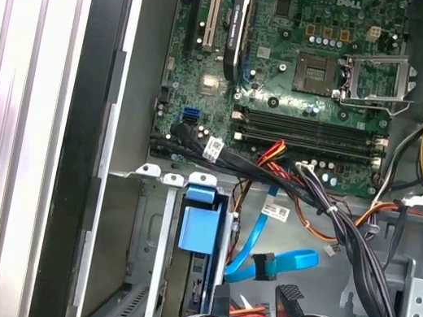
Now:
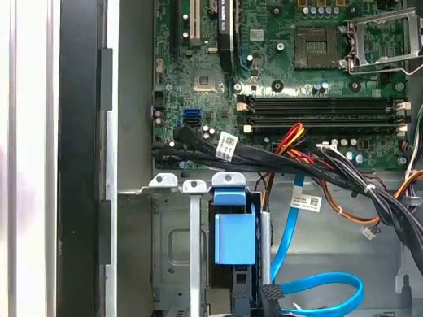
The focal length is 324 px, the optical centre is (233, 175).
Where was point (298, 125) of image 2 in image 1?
[281, 142]
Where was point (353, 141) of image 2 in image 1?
[331, 165]
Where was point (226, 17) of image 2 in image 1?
[235, 35]
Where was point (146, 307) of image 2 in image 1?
[117, 277]
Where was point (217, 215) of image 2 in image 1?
[187, 208]
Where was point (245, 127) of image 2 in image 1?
[236, 134]
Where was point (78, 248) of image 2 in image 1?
[67, 212]
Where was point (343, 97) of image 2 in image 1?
[330, 123]
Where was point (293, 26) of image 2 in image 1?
[298, 51]
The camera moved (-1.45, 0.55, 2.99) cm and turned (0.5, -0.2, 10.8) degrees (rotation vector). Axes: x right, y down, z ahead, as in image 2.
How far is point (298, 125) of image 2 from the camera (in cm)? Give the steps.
Same point in image 1: (281, 142)
Lens distortion: small
With the camera's turn undone = (281, 142) rotated by (-0.5, 0.2, -10.8) degrees = (275, 136)
Disparity in x = 275 − 298 = -23 px
Pixels from centre = 275 − 233 = 42 px
Depth = (focal length × move right − pixels from centre × move ahead) / disparity = (324 × (-1.45) − 42 × 2.99) / (-23) = (-469.8 − 125.58) / (-23) = -595.38 / (-23) = 25.9 cm
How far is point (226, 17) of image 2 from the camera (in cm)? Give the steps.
Same point in image 1: (235, 35)
Lens distortion: small
With the camera's turn undone = (235, 35) rotated by (-0.5, 0.2, -10.8) degrees = (210, 40)
Disparity in y = 40 − 17 = 23 px
Pixels from centre = 40 − 175 = -135 px
Depth = (focal length × move down − pixels from centre × move ahead) / disparity = (324 × 0.55 − (-135) × 2.99) / 23 = (178.2 − (-403.65)) / 23 = 581.85 / 23 = 25.3 cm
